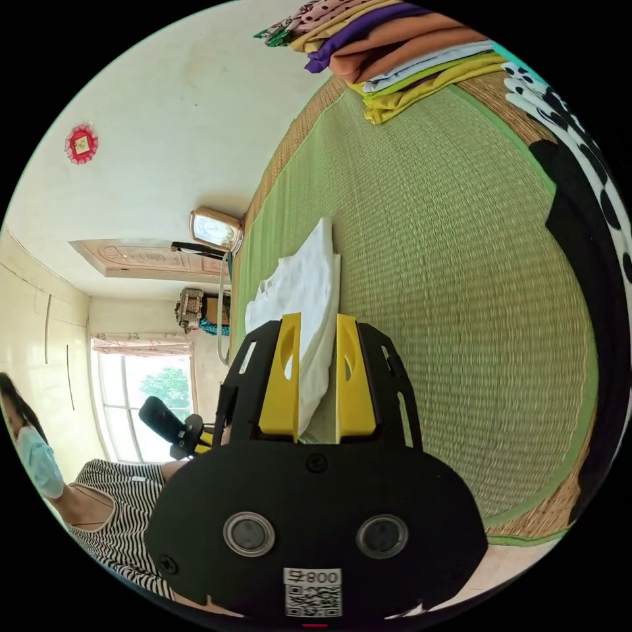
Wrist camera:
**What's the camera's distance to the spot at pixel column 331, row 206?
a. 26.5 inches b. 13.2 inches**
b.

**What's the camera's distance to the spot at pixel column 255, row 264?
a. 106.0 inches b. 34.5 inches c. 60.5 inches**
b.

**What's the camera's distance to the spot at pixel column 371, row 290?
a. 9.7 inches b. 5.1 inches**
a.

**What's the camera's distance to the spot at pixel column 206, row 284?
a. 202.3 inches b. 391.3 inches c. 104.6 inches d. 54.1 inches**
c.

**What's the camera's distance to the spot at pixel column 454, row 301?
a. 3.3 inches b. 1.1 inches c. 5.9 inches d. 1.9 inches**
c.

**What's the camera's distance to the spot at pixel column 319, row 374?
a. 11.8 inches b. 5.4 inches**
a.

